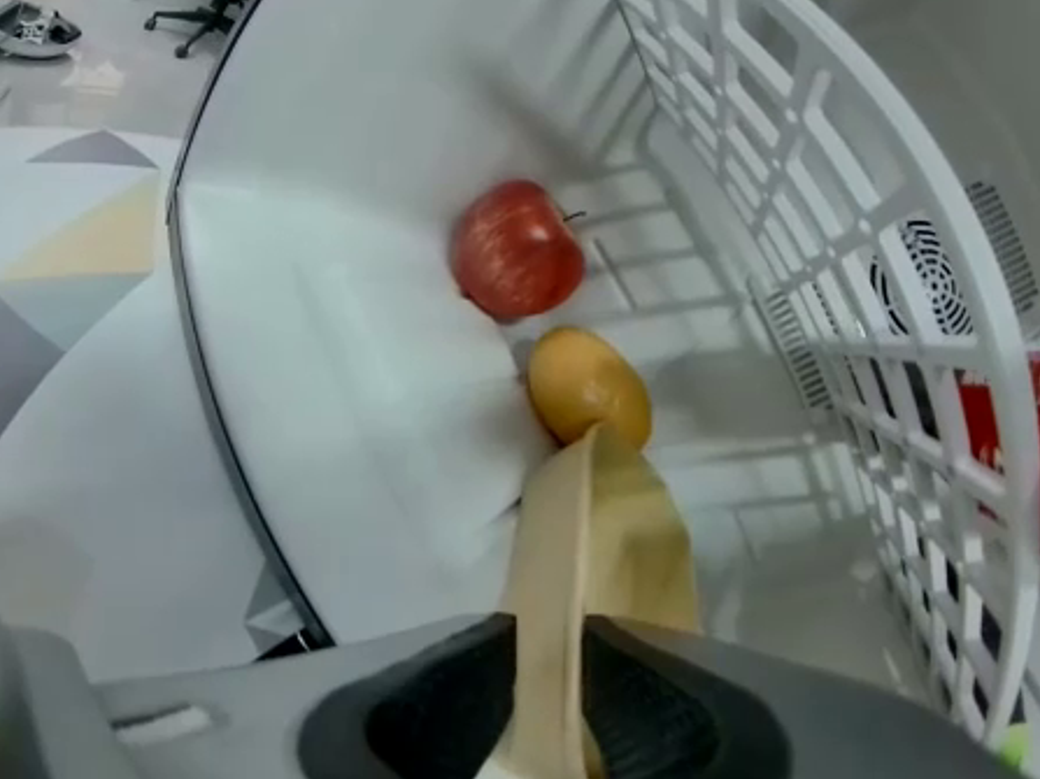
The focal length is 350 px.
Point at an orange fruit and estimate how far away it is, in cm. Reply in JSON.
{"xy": [592, 387], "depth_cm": 19.9}
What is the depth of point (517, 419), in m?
0.200
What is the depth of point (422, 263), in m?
0.179
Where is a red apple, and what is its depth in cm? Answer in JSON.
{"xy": [515, 247], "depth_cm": 17.9}
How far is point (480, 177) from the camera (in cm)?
17.7
